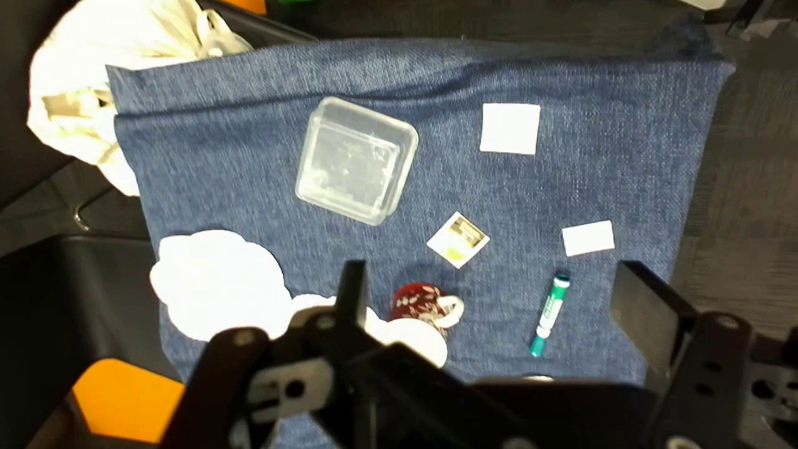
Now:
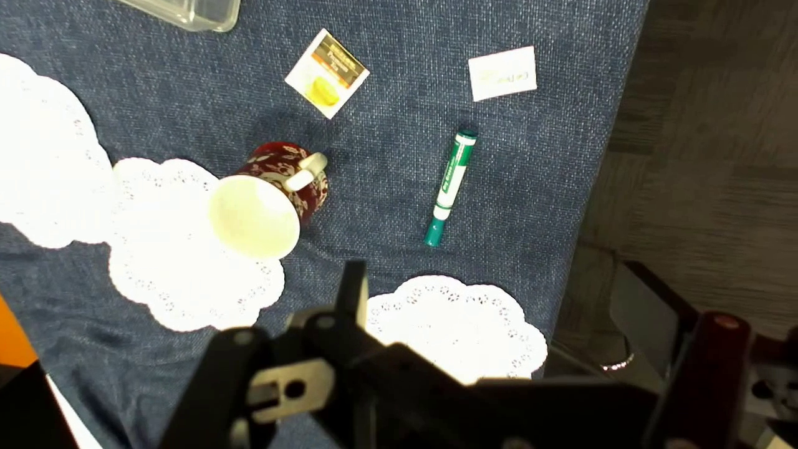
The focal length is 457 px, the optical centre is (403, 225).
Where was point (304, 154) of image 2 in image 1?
[438, 292]
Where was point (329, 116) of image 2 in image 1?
[458, 266]
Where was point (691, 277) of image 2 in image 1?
hidden
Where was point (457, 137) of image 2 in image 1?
[555, 280]
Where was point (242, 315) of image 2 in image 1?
hidden
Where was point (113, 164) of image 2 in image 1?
[292, 298]
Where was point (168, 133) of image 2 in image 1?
[336, 278]
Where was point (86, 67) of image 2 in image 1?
[283, 237]
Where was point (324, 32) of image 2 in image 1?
[457, 214]
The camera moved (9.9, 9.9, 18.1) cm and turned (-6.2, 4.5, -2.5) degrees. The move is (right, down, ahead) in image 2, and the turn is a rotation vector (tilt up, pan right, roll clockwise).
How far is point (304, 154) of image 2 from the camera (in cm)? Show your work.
Same point in image 1: (438, 292)
Lens distortion: small
With the camera's turn undone = (438, 292) rotated by (6.2, -4.5, 2.5) degrees = (400, 243)
Parallax in x = 400 − 304 = 96 px
Pixels from centre = 400 − 403 = -3 px
Depth = (focal length × move right − pixels from centre × move ahead) ÷ parallax = (457 × 9.9 − (-3) × 18.1) ÷ 96 = (4524.3 − (-54.3)) ÷ 96 = 4578.6 ÷ 96 = 47.7 cm
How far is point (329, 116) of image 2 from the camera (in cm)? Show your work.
Same point in image 1: (458, 266)
Lens distortion: small
With the camera's turn undone = (458, 266) rotated by (6.2, -4.5, 2.5) degrees = (421, 218)
Parallax in y = 218 − 116 = 102 px
Pixels from centre = 218 − 225 = -7 px
Depth = (focal length × move down − pixels from centre × move ahead) ÷ parallax = (457 × 9.9 − (-7) × 18.1) ÷ 102 = (4524.3 − (-126.7)) ÷ 102 = 4651 ÷ 102 = 45.6 cm
